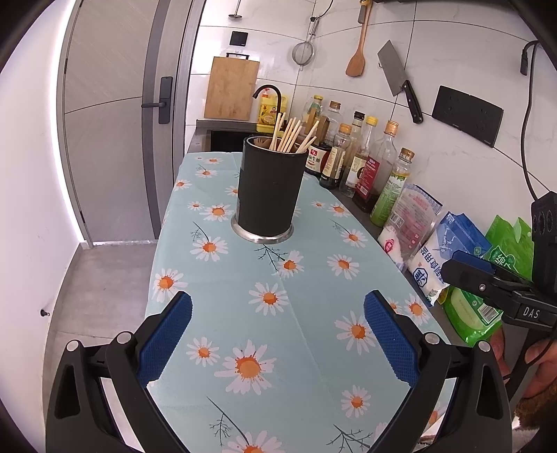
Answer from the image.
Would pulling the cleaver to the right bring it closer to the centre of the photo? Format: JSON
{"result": "no"}

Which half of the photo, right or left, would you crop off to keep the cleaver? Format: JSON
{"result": "left"}

